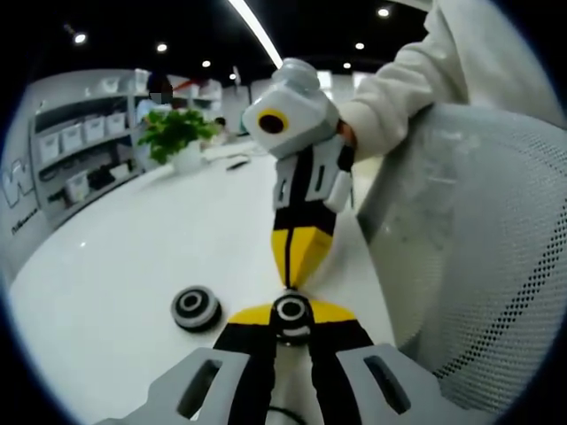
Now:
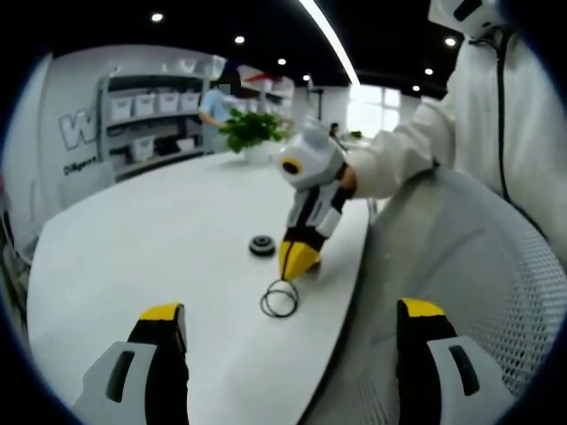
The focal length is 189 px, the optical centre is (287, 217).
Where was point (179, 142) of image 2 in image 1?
[112, 171]
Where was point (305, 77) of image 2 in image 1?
[231, 76]
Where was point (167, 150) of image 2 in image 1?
[102, 182]
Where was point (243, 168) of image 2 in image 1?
[174, 180]
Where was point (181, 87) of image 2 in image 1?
[106, 110]
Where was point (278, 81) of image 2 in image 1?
[205, 85]
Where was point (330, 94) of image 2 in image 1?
[258, 88]
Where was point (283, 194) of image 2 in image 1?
[223, 200]
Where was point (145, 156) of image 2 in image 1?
[82, 194]
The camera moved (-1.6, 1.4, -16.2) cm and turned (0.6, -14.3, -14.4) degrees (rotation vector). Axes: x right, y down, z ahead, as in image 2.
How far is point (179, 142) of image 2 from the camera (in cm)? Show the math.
Match in image 1: (112, 171)
Lens distortion: too large to triangulate
Depth ≈ 217.8 cm
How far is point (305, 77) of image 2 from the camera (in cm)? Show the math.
Match in image 1: (231, 76)
Lens distortion: too large to triangulate
Depth ≈ 430.7 cm
